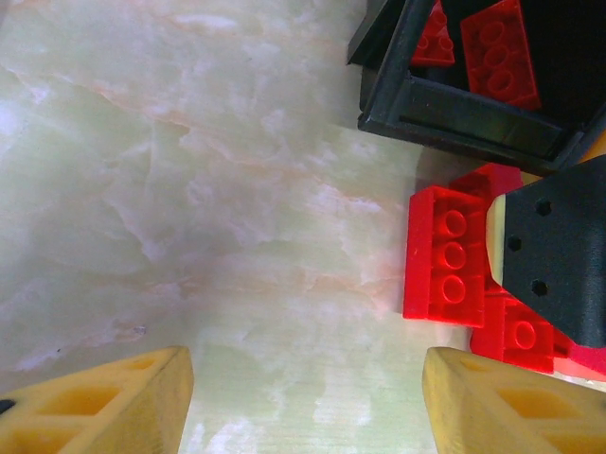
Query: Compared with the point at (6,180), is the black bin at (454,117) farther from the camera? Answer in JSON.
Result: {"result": true}
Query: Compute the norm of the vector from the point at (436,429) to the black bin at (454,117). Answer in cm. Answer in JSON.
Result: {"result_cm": 13.7}
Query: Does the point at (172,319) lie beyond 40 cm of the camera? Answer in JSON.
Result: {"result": false}
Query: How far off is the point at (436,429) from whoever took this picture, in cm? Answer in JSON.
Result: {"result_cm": 8.8}
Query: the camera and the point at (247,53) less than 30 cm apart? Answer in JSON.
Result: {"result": true}
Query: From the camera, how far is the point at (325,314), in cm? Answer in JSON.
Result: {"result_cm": 17.3}
